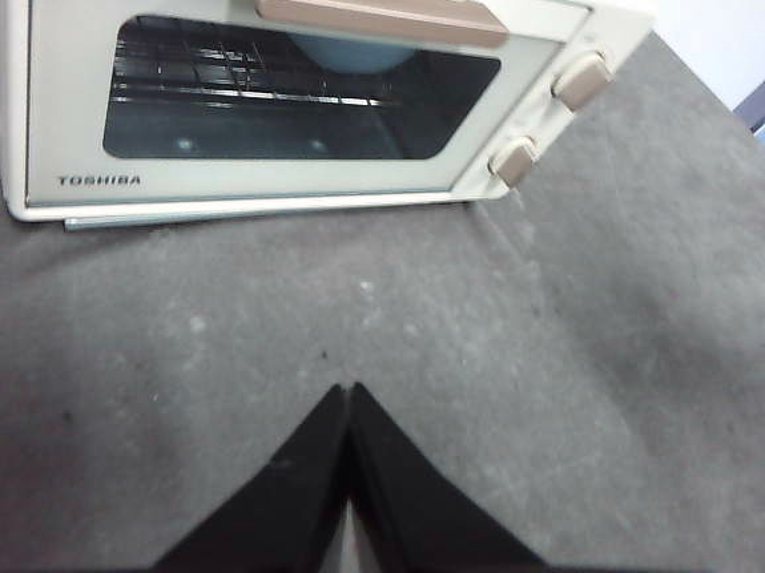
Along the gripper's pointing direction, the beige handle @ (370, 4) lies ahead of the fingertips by 17.3 cm.
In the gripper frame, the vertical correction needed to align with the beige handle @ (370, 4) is 8.0 cm up.
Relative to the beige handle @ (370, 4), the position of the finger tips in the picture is lower.
